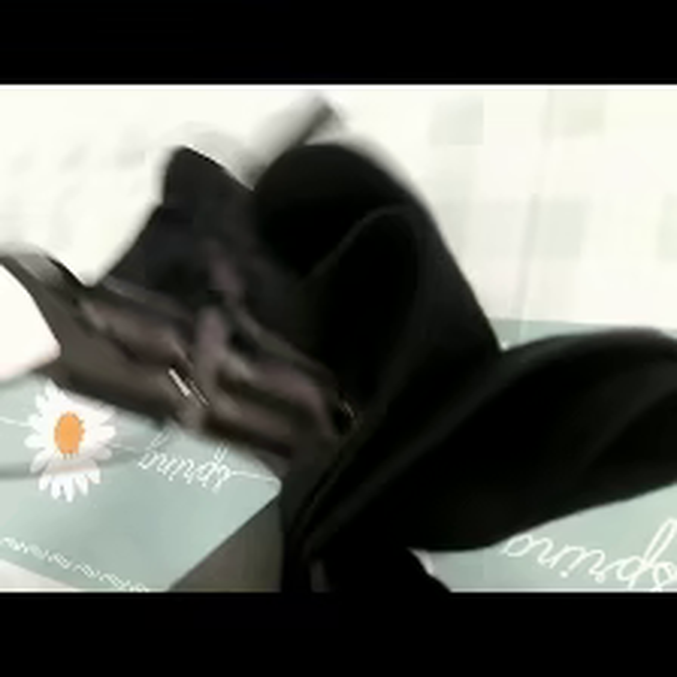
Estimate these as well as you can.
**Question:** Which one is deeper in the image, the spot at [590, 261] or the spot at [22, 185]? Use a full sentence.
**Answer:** Between the spot at [22, 185] and the spot at [590, 261], the one lying at greater depth is the spot at [22, 185].

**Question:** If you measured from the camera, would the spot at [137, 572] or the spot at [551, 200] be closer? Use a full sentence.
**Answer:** Between the spot at [137, 572] and the spot at [551, 200], the one closer to the camera is the spot at [551, 200].

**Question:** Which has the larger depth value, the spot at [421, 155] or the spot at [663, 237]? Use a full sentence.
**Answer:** Between the spot at [663, 237] and the spot at [421, 155], the one that lies farther from the camera is the spot at [421, 155].

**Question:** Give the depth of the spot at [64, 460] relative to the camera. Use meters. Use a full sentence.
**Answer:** In camera coordinates, the spot at [64, 460] has a depth of 0.657 m.

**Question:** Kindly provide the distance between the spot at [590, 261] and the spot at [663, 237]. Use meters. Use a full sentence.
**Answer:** The vector from the spot at [590, 261] to the spot at [663, 237] has a length of 0.040 m.

